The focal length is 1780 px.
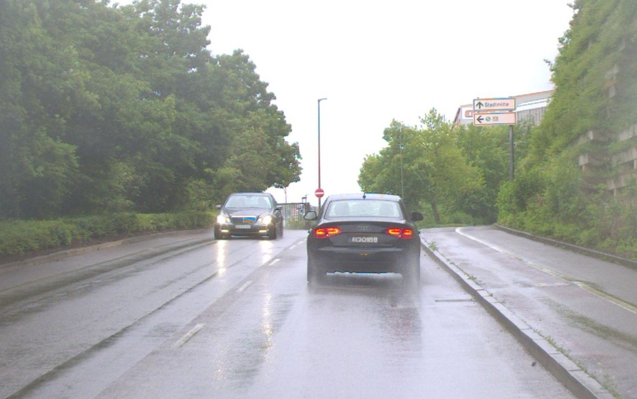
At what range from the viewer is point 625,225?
108 feet

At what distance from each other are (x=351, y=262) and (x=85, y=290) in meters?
3.98

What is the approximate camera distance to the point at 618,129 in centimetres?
4481

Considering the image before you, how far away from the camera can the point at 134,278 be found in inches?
1106

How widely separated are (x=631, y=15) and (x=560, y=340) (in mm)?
32206

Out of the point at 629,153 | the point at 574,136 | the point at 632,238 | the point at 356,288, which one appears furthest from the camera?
the point at 574,136

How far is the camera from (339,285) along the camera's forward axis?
86.8 ft

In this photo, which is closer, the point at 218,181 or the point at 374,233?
the point at 374,233

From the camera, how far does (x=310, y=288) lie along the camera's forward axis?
2649 cm

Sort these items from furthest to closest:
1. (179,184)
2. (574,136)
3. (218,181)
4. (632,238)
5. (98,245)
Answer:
(218,181) > (179,184) > (574,136) > (98,245) > (632,238)

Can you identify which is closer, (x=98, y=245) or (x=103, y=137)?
(x=98, y=245)

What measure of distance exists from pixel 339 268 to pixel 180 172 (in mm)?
33252

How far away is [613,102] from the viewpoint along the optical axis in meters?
45.7

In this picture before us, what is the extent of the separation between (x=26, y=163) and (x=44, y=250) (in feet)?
11.0

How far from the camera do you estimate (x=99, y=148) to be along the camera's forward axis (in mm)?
49254

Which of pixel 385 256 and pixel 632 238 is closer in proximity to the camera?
pixel 385 256

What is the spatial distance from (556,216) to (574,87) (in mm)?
12210

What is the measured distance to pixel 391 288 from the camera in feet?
86.0

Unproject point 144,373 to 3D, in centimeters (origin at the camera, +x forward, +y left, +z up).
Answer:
(1419, 138, -137)

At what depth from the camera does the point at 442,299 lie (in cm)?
2300

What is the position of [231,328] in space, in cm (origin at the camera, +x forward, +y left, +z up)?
(1877, 91, -135)

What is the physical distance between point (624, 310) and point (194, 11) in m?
49.2

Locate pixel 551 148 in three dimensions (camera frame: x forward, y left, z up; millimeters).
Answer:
(58135, -7640, 1651)
